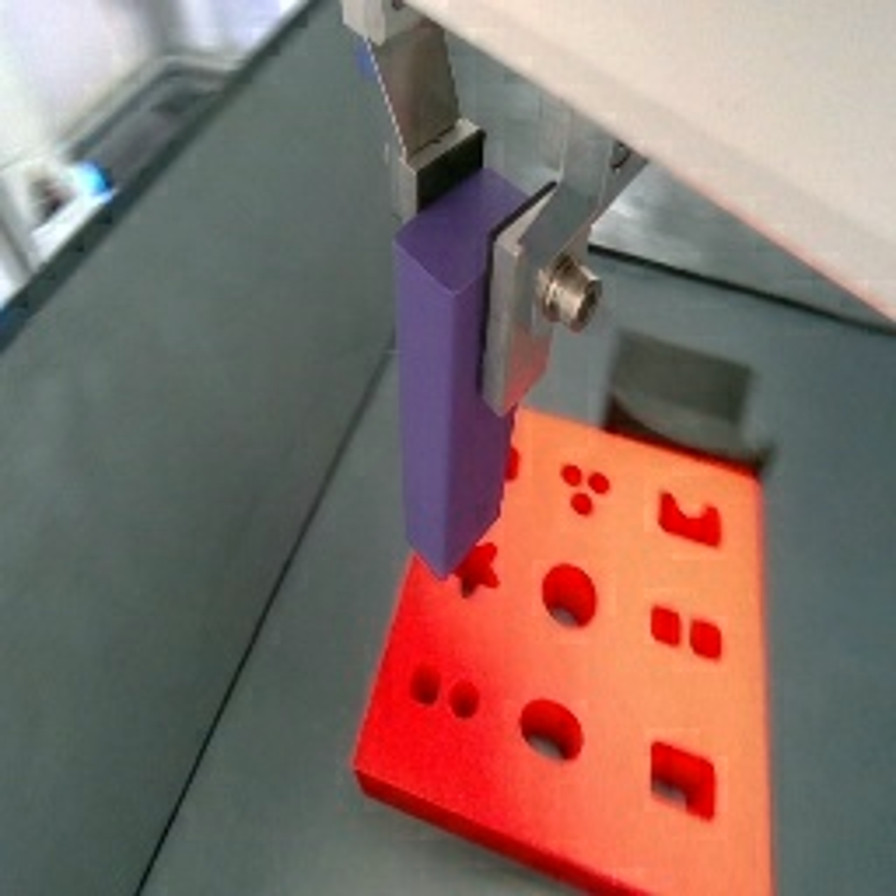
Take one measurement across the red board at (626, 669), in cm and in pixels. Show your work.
Real size ≈ 22.6 cm
Edge pixels: (401, 606), (765, 708)
Size in the image = sqrt((765 - 401)^2 + (708 - 606)^2) = 378 px
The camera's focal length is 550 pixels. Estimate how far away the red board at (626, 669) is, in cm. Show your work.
Depth = focal length * real size / size in the image = 550 * 22.6 / 378 = 32.9 cm
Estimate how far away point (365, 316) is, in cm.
51.9
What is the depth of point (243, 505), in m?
0.408
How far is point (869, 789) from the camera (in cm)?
34.8
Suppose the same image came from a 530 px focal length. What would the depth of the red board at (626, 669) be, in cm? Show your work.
Depth = focal length * real size / size in the image = 530 * 22.6 / 378 = 31.7 cm
